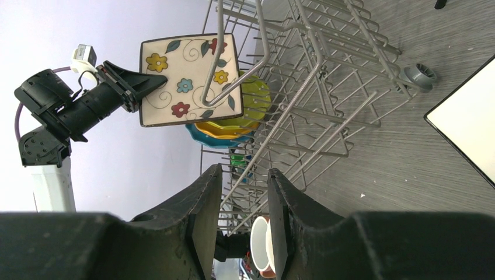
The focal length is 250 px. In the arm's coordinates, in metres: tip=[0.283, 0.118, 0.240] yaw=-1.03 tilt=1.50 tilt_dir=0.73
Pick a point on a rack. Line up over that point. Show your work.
Rack: at (325, 56)
Going straight down, the gripper lands at: (479, 205)
Gap right in the picture ≈ 0.008 m, ignoring height (the point only appears left of the landing spot because of the viewpoint)
Gap up in the picture ≈ 0.113 m
Picture right, in the arm's axes = (cos(yaw), sin(yaw)) = (cos(-1.03), sin(-1.03)) = (0.515, -0.857)
Picture up, in the arm's axes = (-sin(yaw), cos(yaw)) = (0.857, 0.515)
Move = gap right × picture right + gap up × picture up = 0.008 × (0.515, -0.857) + 0.113 × (0.857, 0.515) = (0.101, 0.051) m
Goal = tip + move = (0.283, 0.118) + (0.101, 0.051) = (0.384, 0.169) m
Length of the move = √(0.101² + 0.051²) = 0.113 m
Lined up before the move (within 0.02 m)? 0.113 ≥ 0.02, so no
